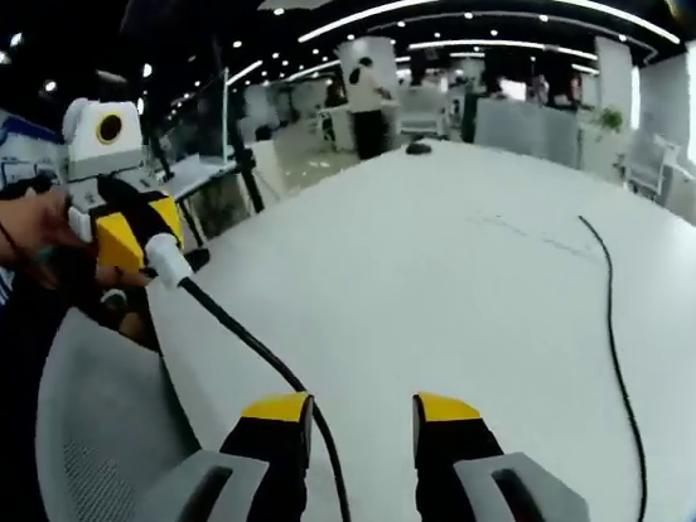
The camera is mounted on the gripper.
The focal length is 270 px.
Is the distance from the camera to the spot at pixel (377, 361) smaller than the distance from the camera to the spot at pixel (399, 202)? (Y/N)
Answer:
Y.
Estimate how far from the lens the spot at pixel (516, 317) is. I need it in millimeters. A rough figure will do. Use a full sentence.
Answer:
From the lens, the spot at pixel (516, 317) is about 281 millimetres away.
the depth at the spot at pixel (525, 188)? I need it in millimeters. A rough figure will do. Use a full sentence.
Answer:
Along the camera's viewing axis, the spot at pixel (525, 188) is 572 millimetres out.
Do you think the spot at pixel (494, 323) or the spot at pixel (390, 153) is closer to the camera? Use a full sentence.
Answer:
Comparing how far the spot at pixel (494, 323) and the spot at pixel (390, 153) are from the camera, the nearer is the spot at pixel (494, 323).
